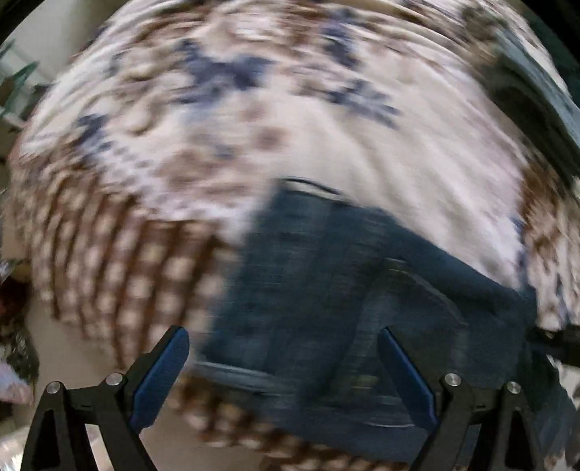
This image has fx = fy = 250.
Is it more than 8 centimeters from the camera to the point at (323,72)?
yes
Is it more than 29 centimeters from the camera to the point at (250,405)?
no
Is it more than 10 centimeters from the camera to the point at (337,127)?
yes
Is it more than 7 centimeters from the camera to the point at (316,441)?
yes
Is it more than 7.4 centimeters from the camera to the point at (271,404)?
yes
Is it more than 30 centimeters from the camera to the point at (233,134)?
no
